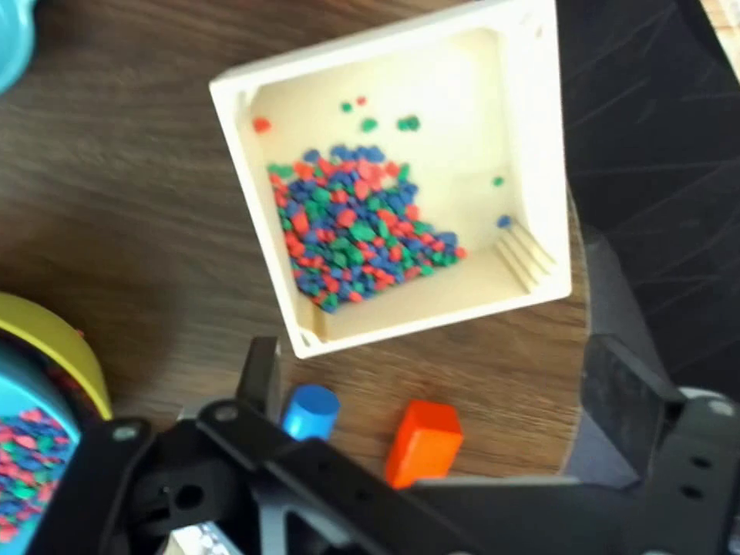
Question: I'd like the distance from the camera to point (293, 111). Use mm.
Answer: Roughly 276 mm.

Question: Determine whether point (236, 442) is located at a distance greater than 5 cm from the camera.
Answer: Yes.

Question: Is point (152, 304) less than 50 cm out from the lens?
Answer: Yes.

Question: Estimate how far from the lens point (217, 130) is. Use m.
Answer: Depth: 0.278 m.

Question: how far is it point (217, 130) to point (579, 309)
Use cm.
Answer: Best guess: 23.0 cm.

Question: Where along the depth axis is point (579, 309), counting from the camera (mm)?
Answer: 346 mm or so.

